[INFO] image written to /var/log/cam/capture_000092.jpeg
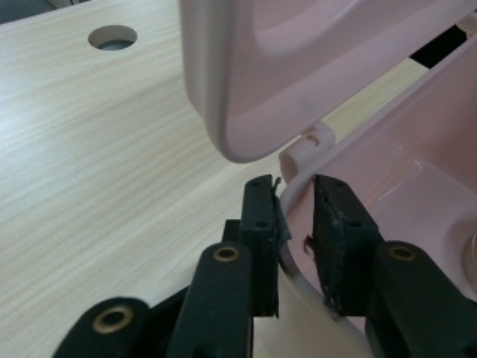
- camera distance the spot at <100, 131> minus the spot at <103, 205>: 0.041 m
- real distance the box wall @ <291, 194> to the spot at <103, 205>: 0.187 m
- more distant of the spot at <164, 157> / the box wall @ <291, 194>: The spot at <164, 157>
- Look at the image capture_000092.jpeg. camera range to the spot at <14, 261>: 0.215 m
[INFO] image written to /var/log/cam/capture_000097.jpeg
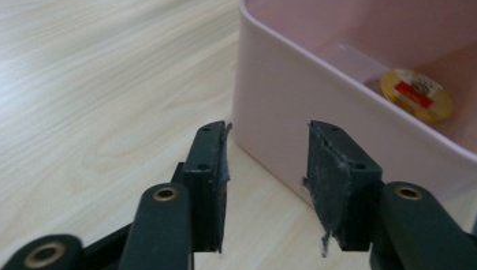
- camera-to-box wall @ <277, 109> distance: 0.191 m
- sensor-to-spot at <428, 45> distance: 0.294 m
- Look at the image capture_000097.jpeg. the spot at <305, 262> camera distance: 0.211 m
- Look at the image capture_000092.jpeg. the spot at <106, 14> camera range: 0.395 m
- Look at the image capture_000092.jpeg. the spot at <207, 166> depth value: 0.265 m
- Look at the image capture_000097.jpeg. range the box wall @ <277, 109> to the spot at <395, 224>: 0.134 m
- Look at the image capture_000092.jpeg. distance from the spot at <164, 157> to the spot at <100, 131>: 0.061 m
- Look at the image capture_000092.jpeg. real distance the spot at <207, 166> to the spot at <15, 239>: 0.137 m
